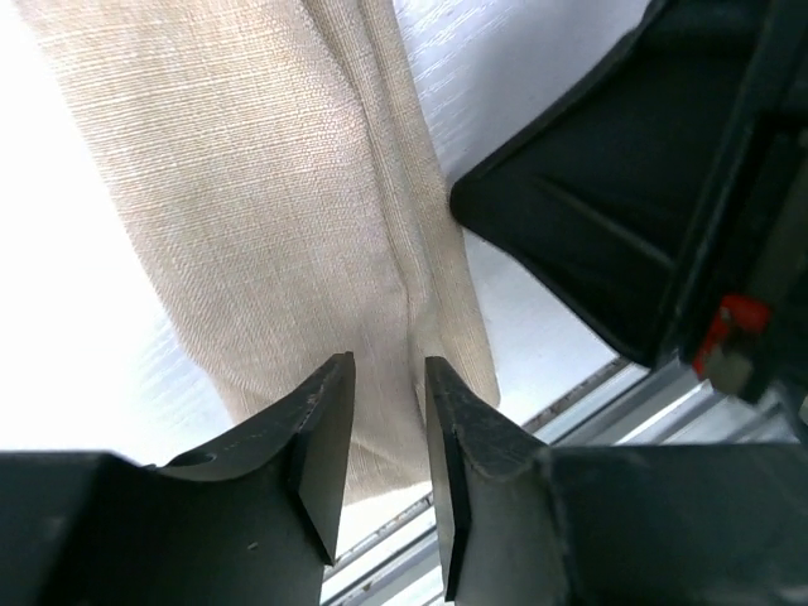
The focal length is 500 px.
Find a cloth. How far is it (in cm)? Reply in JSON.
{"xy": [256, 138], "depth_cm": 14.3}
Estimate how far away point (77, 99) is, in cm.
13.0
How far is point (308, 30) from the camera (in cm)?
13.6
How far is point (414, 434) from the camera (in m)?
0.18
